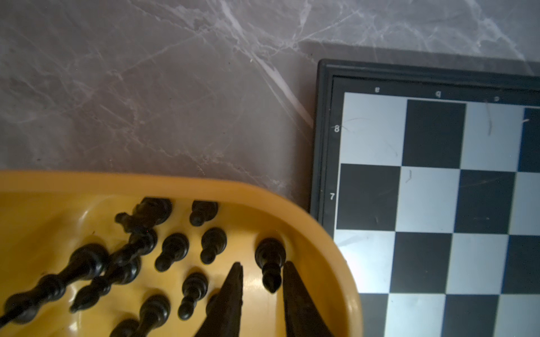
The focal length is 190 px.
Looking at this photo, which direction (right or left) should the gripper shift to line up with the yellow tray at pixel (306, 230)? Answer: right
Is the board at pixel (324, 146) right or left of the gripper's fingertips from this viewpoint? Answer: right
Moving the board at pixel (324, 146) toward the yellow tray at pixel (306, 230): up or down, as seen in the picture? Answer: down
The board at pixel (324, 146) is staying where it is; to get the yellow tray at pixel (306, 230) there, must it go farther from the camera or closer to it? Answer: farther
